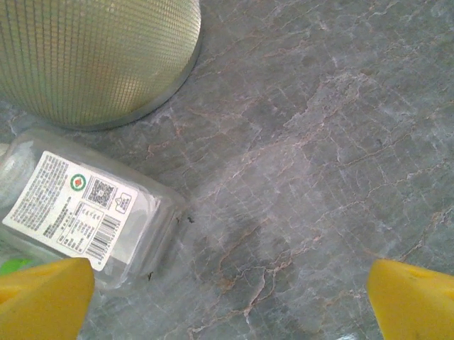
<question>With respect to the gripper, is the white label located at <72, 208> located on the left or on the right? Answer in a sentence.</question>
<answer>The lateral correction needed for the white label located at <72, 208> is to the left.</answer>
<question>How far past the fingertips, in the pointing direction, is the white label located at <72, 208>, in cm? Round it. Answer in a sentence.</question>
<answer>The gripper's remaining advance to be level with the white label located at <72, 208> is 10 cm.</answer>
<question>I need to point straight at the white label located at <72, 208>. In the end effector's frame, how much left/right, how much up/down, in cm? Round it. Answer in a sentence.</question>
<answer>The sideways and vertical offset from the gripper's axis to the white label located at <72, 208> is 12 cm to the left and 4 cm down.</answer>
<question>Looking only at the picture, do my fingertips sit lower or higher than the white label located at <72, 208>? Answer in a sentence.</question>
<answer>In the picture, the fingertips appear lower than the white label located at <72, 208>.</answer>
